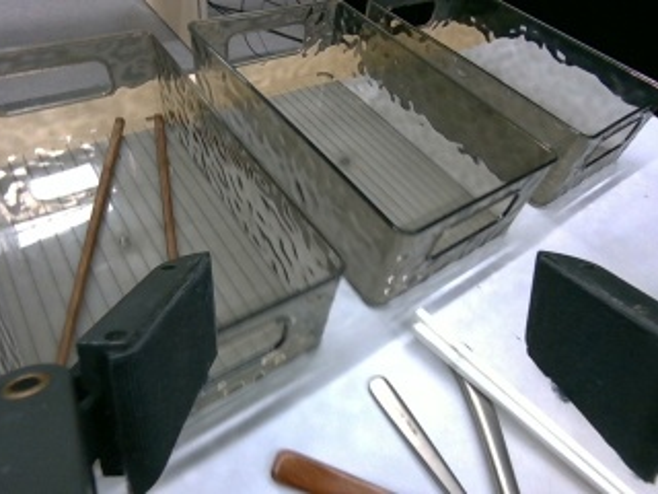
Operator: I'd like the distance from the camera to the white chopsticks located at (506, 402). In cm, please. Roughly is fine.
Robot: The depth is 26cm.
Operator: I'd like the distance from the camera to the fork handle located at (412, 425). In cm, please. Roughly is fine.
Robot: The depth is 25cm.
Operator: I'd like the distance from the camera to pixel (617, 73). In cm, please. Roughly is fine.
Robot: The depth is 42cm.
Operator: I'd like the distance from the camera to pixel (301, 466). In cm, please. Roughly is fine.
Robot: The depth is 22cm.
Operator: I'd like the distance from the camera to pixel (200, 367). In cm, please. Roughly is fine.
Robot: The depth is 9cm.
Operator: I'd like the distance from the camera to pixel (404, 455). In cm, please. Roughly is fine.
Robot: The depth is 24cm.
